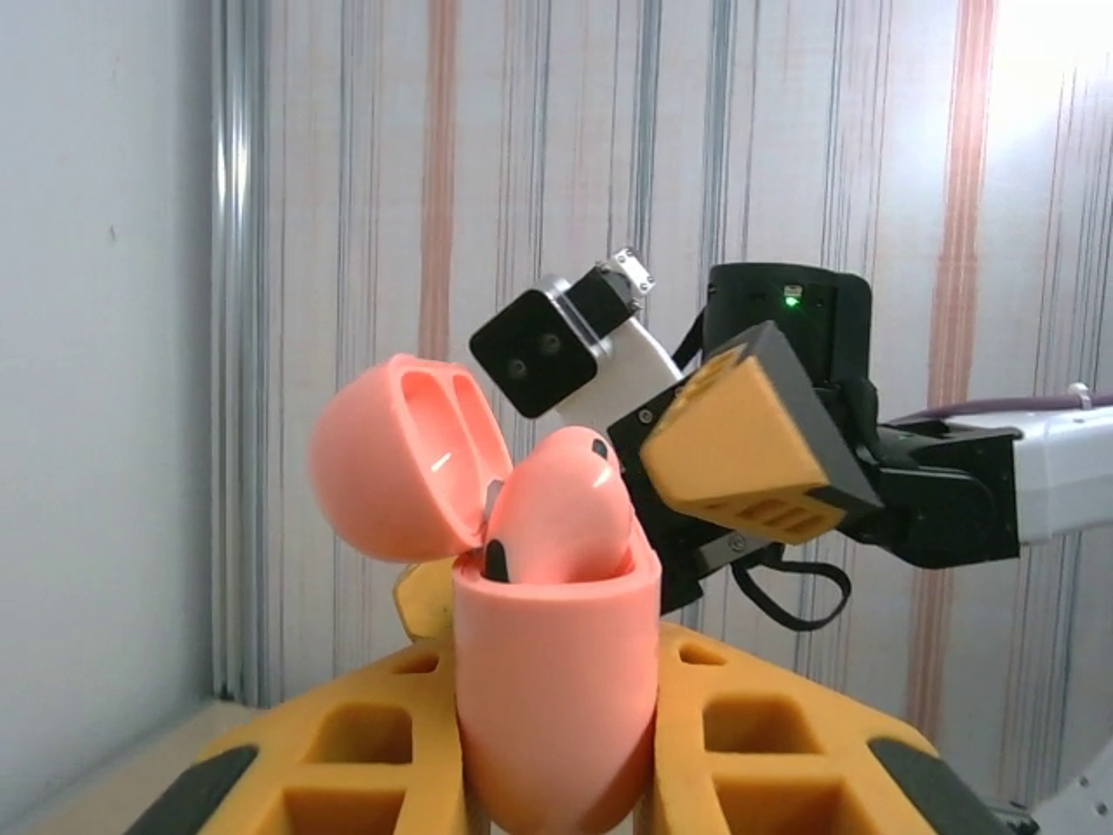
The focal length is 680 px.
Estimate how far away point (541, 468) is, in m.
0.069
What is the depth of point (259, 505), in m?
0.827
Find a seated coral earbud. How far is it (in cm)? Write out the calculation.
Pixel: (562, 514)
Edges: (494, 501), (631, 509)
Size in the image = sqrt((631 - 494)**2 + (509 - 501)**2) = 137 px
Physical size ~ 1.4 cm
Depth = focal length * physical size / size in the image = 680 * 1.4 / 137 = 6.9 cm
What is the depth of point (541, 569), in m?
0.065
